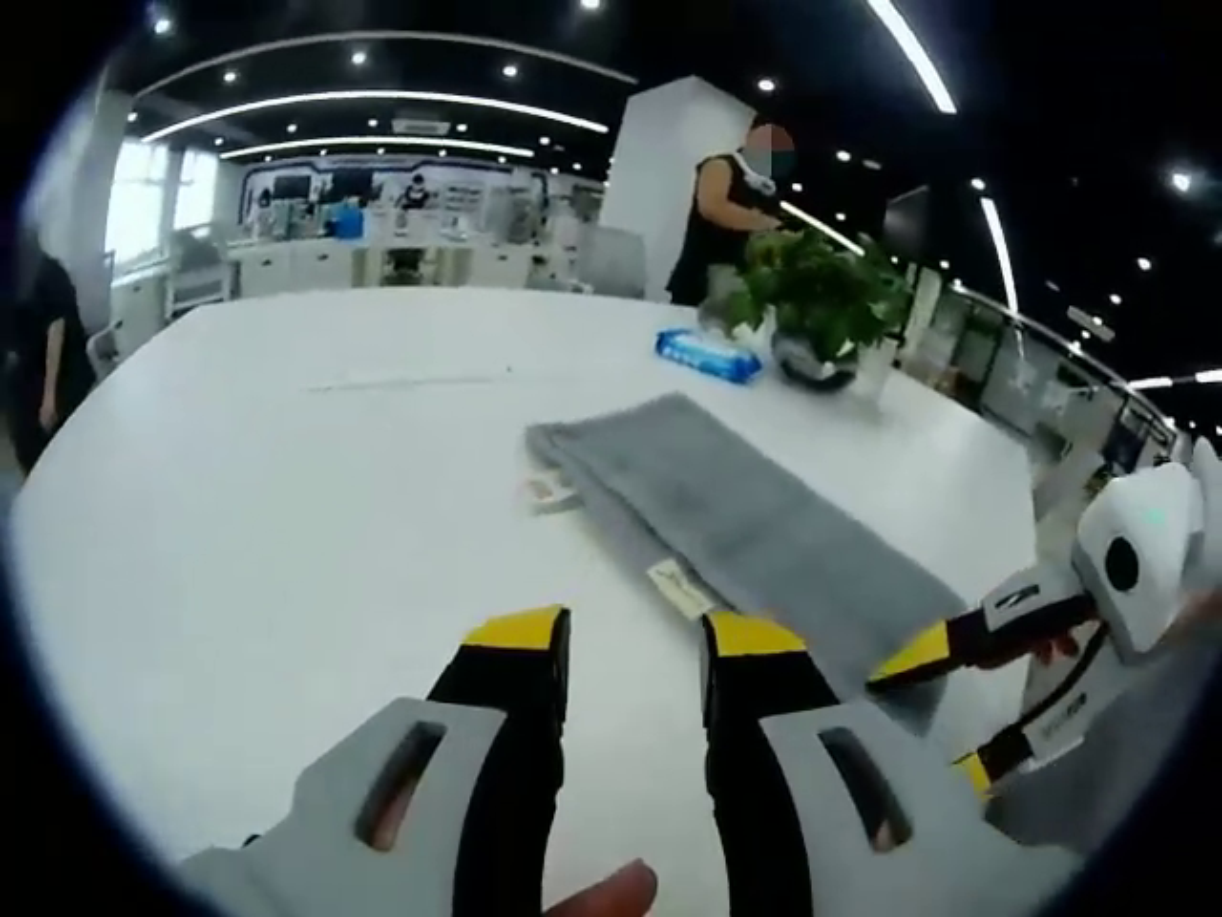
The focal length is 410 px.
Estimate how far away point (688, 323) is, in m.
1.012
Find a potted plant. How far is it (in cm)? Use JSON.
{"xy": [837, 300], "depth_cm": 58.5}
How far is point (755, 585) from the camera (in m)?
0.214
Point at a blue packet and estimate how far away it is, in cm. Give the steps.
Position in the image: (680, 344)
Endpoints: (657, 335), (756, 372)
Apparent size = √((756 − 657)² + (372 − 335)²) = 106 px
True size ≈ 17.2 cm
Distance from the camera = focal length × true size / apparent size = 410 × 17.2 / 106 = 66.5 cm
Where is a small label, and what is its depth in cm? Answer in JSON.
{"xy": [669, 574], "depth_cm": 21.2}
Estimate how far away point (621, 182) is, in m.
3.432
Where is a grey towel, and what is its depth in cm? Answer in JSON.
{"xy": [673, 482], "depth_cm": 28.9}
